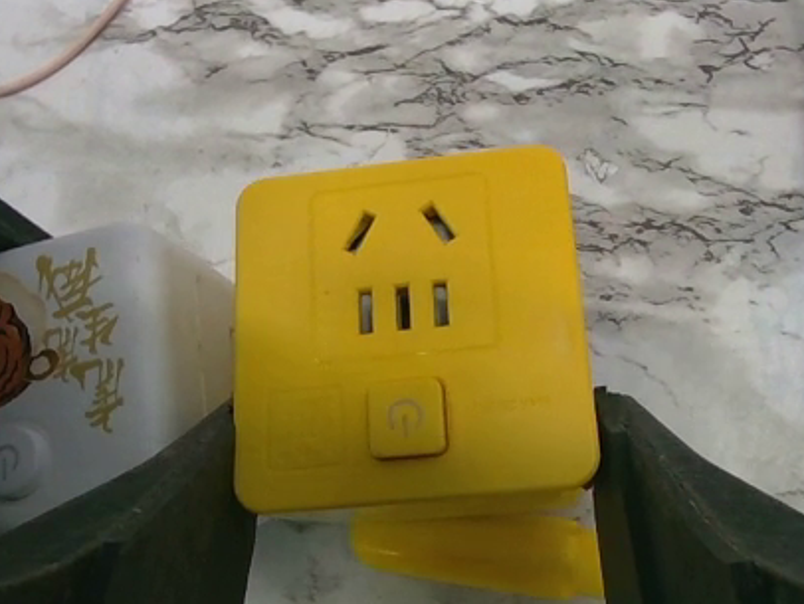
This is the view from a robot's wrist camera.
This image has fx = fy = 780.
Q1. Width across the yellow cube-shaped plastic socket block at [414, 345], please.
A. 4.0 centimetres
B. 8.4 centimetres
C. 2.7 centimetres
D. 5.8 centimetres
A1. D.

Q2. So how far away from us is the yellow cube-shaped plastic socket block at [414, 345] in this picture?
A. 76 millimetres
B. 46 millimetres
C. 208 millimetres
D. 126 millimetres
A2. D.

